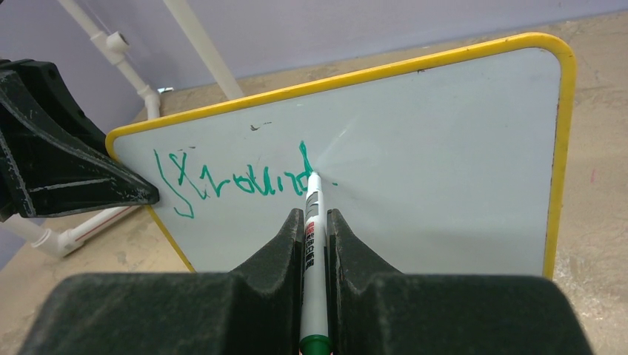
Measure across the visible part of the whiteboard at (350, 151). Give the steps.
Actual span ~ 29.5 cm
Endpoints: (109, 149), (565, 154)
Apparent span = sqrt((565 - 109)**2 + (154 - 149)**2) = 456 px
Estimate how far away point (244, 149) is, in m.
0.215
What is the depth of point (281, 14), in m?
0.625
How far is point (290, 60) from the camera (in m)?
0.701
